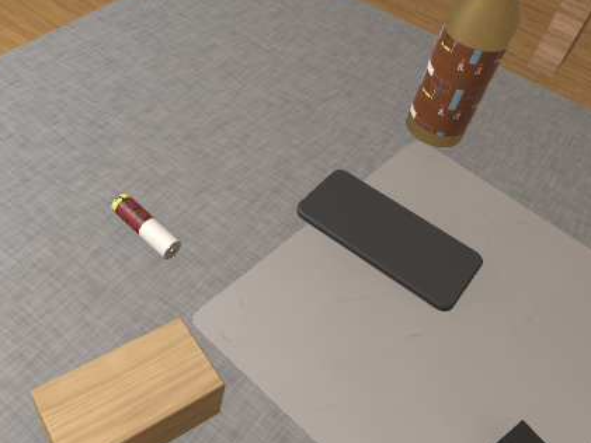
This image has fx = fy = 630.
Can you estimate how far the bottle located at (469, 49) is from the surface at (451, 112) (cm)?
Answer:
6.9
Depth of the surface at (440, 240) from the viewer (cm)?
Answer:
54.7
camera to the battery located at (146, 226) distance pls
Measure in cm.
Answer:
48.9
